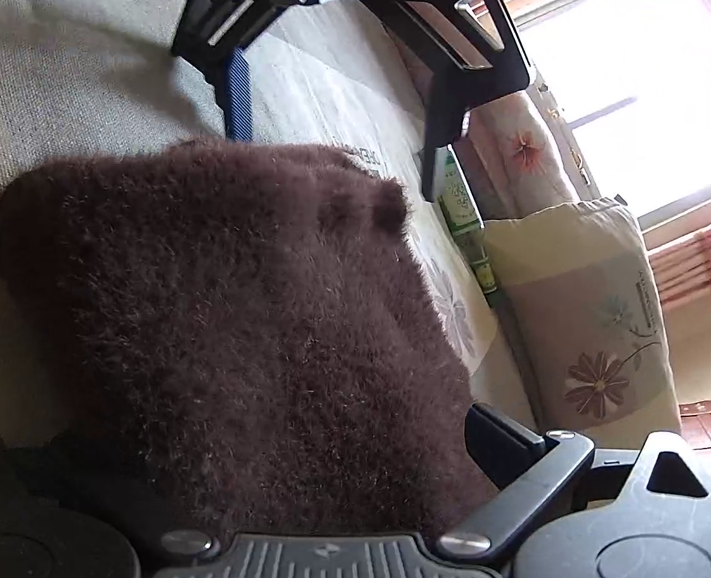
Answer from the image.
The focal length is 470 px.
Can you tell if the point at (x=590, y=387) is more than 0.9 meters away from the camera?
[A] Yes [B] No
B
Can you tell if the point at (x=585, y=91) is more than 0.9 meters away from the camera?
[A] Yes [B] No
A
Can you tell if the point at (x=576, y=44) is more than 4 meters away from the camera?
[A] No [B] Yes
A
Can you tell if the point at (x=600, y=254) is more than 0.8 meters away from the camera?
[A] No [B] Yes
A
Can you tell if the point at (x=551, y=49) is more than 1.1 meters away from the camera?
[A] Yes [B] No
A
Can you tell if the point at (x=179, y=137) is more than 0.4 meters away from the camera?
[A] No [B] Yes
A
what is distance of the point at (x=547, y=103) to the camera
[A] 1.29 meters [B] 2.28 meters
B
